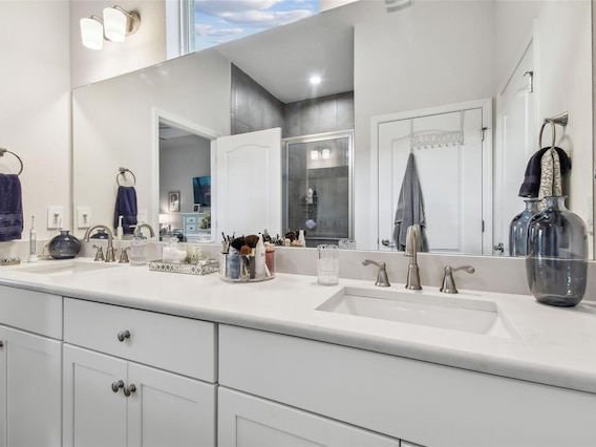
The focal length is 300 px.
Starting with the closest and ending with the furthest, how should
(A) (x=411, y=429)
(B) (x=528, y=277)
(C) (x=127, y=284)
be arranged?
1. (A) (x=411, y=429)
2. (B) (x=528, y=277)
3. (C) (x=127, y=284)

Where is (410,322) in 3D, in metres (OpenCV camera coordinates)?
(0.34, 0.30, 0.94)

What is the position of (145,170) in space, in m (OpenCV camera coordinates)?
(-0.89, -0.31, 1.74)

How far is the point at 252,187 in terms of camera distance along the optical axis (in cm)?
141

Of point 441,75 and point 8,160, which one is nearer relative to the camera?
point 441,75

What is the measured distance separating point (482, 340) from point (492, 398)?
0.10 m

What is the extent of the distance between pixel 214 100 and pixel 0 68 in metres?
1.15

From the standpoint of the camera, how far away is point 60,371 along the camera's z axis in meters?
1.02

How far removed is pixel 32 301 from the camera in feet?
3.55

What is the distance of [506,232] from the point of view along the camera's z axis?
3.35ft

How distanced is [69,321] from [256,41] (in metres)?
1.37

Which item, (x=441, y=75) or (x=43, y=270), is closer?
(x=441, y=75)

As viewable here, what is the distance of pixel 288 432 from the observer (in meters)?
0.69

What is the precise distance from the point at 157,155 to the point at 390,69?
4.13 feet

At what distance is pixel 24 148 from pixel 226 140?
1187 mm

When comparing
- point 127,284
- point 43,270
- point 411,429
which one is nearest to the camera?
point 411,429

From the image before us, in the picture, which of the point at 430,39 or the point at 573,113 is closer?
the point at 573,113

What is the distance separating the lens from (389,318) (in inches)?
38.3

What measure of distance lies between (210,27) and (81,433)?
6.02ft

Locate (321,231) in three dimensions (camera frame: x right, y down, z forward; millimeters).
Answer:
(96, 32, 1259)

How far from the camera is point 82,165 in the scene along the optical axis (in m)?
1.88

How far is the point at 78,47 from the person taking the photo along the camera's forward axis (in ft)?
6.14

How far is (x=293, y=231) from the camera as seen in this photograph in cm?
131
